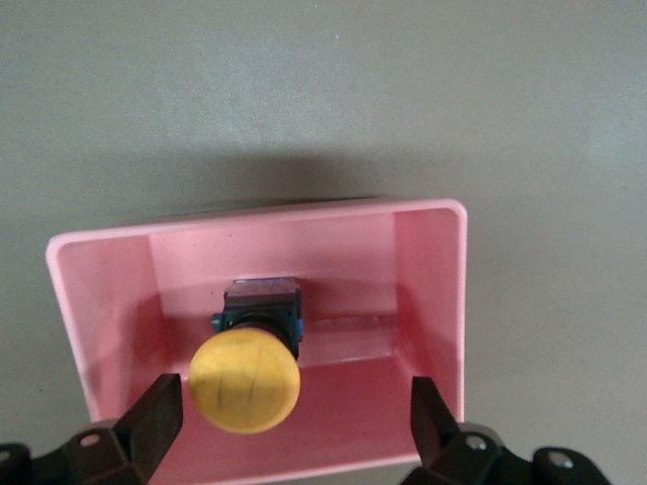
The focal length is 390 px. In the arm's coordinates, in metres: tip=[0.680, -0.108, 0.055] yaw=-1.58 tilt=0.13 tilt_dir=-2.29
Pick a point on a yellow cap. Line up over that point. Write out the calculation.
Yellow cap: pixel (244, 373)
Spot straight below the gripper: (295, 330)
Error right in the picture ~ -0.019 m
Error up in the picture ~ 0.022 m, ignoring height (the point only appears below the landing spot because of the viewpoint)
Picture right, in the arm's axes = (cos(yaw), sin(yaw)) = (cos(-1.58), sin(-1.58)) = (-0.009, -1.000)
Picture up, in the arm's axes = (-sin(yaw), cos(yaw)) = (1.000, -0.009)
Move = error right * picture right + error up * picture up = -0.019 * (-0.009, -1.000) + 0.022 * (1.000, -0.009) = (0.022, 0.019) m
Target = tip + move = (0.680, -0.108) + (0.022, 0.019) = (0.702, -0.089) m
Distance to move = sqrt(0.022**2 + 0.019**2) = 0.029 m
Lined up to begin with (within 0.02 m)? 0.029 >= 0.02, so no
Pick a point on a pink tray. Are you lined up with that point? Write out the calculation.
Pink tray: pixel (378, 265)
Spot straight below the gripper: (295, 330)
Error right in the picture ~ 0.047 m
Error up in the picture ~ 0.035 m
Picture right, in the arm's axes = (cos(yaw), sin(yaw)) = (cos(-1.58), sin(-1.58)) = (-0.009, -1.000)
Picture up, in the arm's axes = (-sin(yaw), cos(yaw)) = (1.000, -0.009)
Move = error right * picture right + error up * picture up = 0.047 * (-0.009, -1.000) + 0.035 * (1.000, -0.009) = (0.035, -0.047) m
Target = tip + move = (0.680, -0.108) + (0.035, -0.047) = (0.715, -0.155) m
Distance to move = sqrt(0.035**2 + (-0.047)**2) = 0.059 m
Lined up (within 0.02 m)? 0.059 >= 0.02, so no
